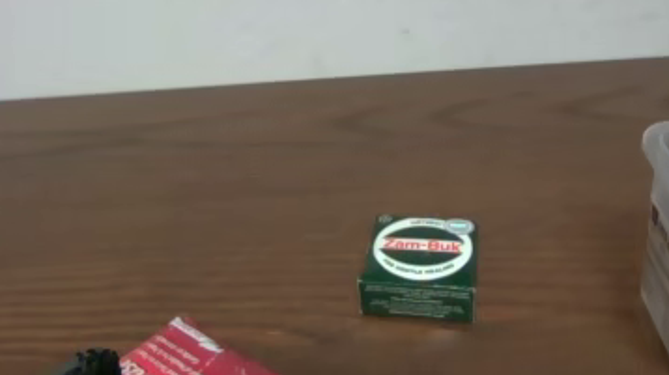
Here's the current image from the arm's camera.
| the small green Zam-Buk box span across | 6 centimetres |
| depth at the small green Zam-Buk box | 32 centimetres |
